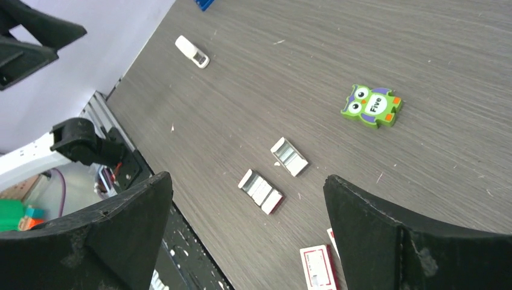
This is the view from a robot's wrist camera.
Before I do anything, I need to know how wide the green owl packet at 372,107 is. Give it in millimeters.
approx. 65 mm

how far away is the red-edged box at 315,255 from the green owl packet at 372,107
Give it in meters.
approx. 0.213 m

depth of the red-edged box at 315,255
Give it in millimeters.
approx. 340 mm

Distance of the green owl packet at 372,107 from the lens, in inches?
approx. 14.0 in

